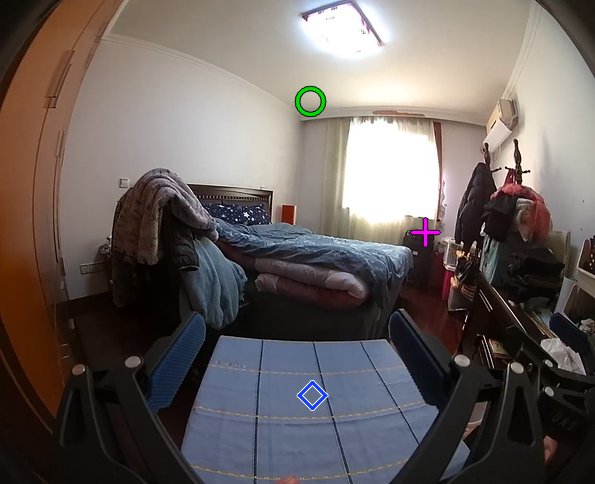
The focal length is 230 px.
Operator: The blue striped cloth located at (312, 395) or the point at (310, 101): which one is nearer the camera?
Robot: The blue striped cloth located at (312, 395).
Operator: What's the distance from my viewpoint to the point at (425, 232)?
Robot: 9.1 ft.
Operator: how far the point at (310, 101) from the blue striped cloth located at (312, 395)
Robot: 12.7 ft.
